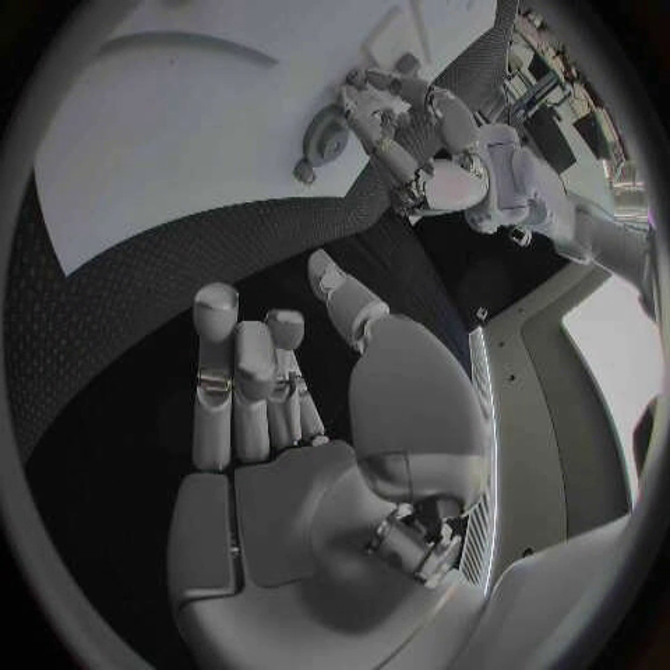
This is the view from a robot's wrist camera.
Q1. Camera-to-pixel 177,293 range?
Options: 10 cm | 18 cm
A1. 18 cm

Q2. What distance is there between pixel 358,169 and pixel 344,180?
Options: 1 cm | 3 cm | 2 cm
A2. 3 cm

Q3. Depth check: which is nearer the camera, pixel 309,204 or pixel 265,221?
Options: pixel 309,204 | pixel 265,221
A3. pixel 265,221

Q4. I need to know if pixel 358,169 is closer than 60 cm to the camera.
Options: Yes | No
A4. Yes

